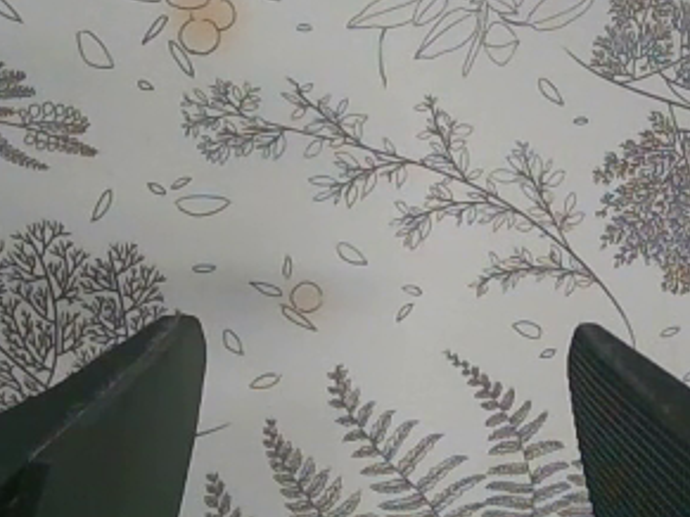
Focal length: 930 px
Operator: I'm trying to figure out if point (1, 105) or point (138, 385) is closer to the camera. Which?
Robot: Point (138, 385).
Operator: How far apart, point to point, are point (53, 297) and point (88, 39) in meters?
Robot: 0.054 meters.
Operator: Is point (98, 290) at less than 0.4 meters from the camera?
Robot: Yes.
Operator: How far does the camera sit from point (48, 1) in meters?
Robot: 0.185 meters.
